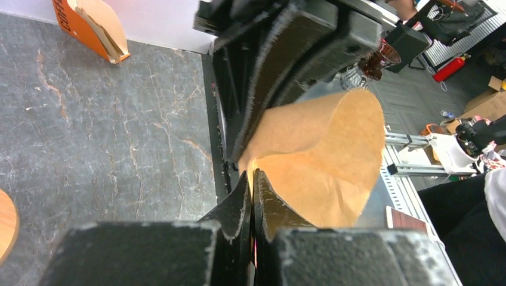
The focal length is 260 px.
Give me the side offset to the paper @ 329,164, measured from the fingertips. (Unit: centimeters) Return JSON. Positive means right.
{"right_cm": 4.4}
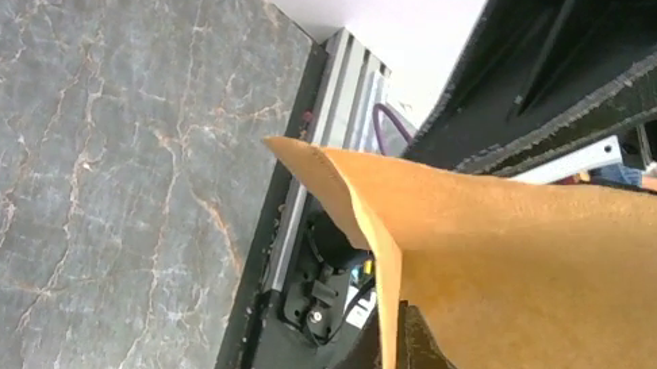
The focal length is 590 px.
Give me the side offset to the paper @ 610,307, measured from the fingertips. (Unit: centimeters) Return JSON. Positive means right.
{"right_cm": 5.1}
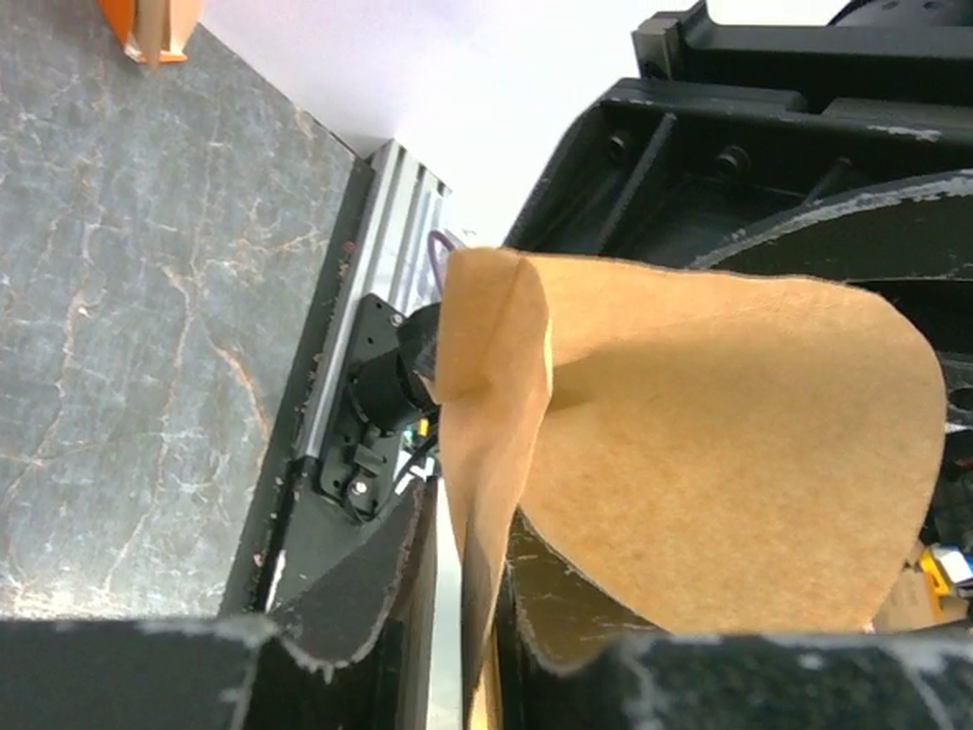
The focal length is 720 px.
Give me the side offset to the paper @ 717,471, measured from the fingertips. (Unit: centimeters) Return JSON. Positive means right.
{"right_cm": 5.3}
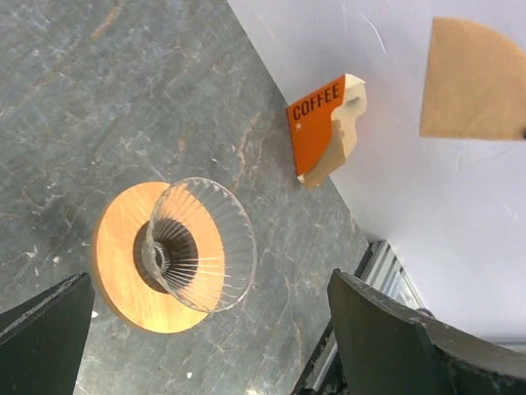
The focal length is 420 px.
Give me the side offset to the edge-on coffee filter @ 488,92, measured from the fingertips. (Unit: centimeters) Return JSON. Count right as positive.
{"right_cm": 26.4}
